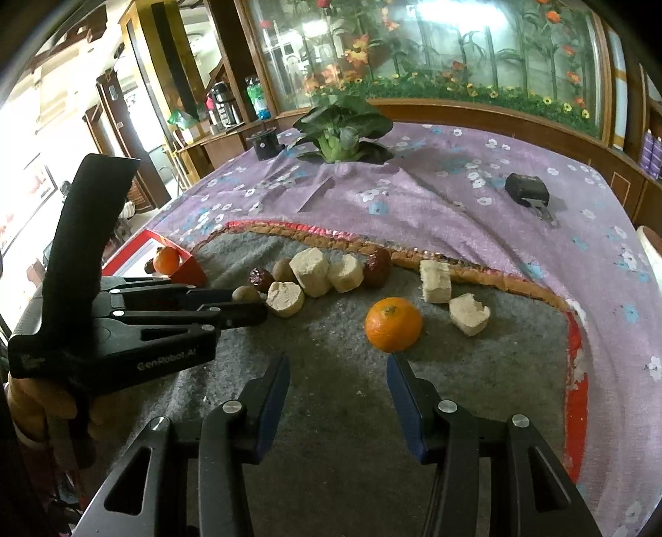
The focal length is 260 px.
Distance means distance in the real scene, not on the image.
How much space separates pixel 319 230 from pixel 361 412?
16.7 cm

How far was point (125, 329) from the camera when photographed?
3.50 inches

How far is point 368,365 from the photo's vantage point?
0.486 feet

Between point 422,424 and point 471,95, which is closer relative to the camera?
point 422,424

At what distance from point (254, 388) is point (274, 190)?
322mm

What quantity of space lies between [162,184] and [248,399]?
4035 millimetres

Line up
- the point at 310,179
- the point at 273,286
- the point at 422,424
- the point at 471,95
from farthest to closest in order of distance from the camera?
the point at 471,95, the point at 310,179, the point at 273,286, the point at 422,424

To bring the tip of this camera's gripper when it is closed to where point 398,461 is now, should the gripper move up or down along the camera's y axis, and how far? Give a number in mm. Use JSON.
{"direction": "down", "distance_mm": 50}

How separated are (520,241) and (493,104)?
107.9 centimetres

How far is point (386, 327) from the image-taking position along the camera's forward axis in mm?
137

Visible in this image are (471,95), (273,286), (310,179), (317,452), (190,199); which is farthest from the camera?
(471,95)

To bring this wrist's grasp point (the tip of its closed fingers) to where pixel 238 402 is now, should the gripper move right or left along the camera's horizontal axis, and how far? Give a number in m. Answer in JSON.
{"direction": "left", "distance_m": 0.033}

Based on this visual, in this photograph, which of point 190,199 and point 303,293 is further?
point 190,199

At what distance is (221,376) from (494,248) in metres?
0.234

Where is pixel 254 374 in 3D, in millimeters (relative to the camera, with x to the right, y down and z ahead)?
(-53, 54, 159)

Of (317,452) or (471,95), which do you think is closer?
(317,452)

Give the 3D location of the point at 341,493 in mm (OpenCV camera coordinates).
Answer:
(4, 103, 102)

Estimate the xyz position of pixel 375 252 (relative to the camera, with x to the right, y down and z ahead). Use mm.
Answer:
(30, -31, 183)

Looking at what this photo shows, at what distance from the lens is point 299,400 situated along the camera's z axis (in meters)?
0.142

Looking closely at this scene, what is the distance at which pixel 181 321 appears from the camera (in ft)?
0.397

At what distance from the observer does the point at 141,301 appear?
14.3 centimetres

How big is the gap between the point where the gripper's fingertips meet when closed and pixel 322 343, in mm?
37

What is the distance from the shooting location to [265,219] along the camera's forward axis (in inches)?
11.12

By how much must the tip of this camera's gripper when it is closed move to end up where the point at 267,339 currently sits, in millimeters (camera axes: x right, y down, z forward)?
(-48, -4, 46)

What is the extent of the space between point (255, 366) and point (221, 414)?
0.315 feet

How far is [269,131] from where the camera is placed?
17.89 inches

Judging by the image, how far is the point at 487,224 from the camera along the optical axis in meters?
0.212
